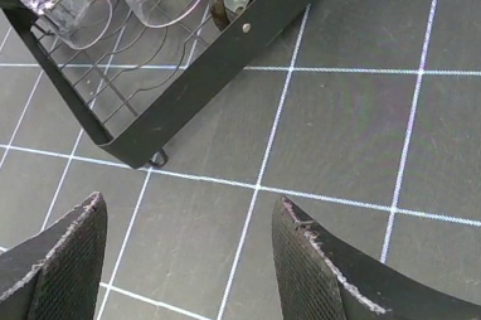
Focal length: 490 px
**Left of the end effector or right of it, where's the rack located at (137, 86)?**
left

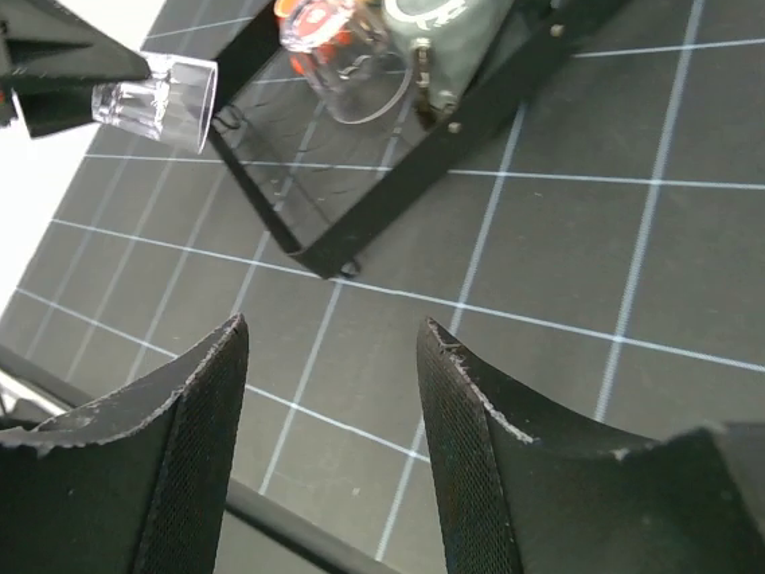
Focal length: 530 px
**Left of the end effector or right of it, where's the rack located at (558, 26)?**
right

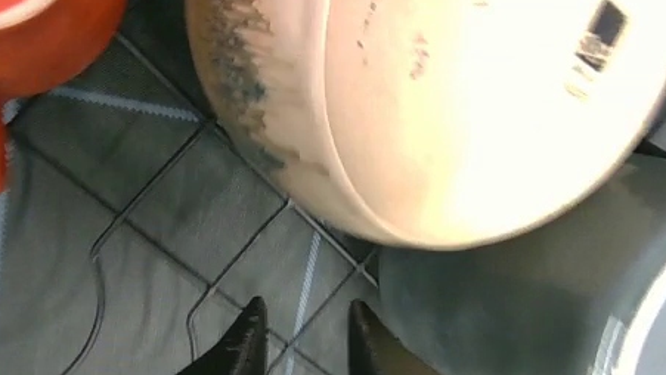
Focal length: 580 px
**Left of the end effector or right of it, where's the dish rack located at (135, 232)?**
left

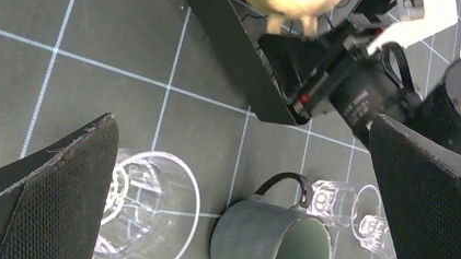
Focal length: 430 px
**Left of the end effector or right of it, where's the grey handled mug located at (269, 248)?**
right

